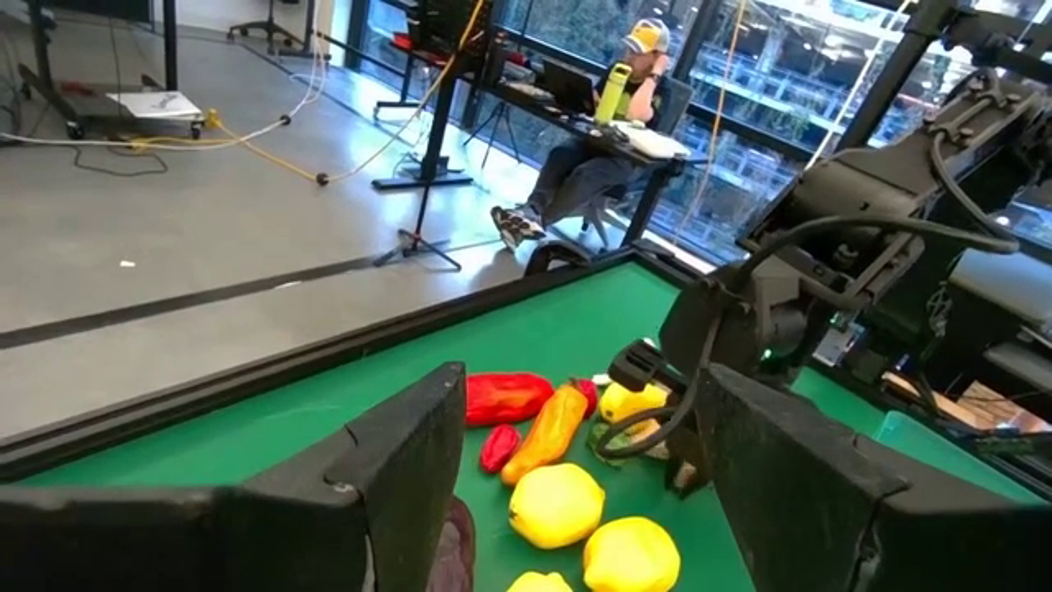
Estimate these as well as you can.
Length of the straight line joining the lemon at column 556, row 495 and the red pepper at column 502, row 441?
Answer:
72 millimeters
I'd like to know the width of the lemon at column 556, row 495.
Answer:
61 millimeters
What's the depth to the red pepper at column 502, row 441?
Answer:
398 millimeters
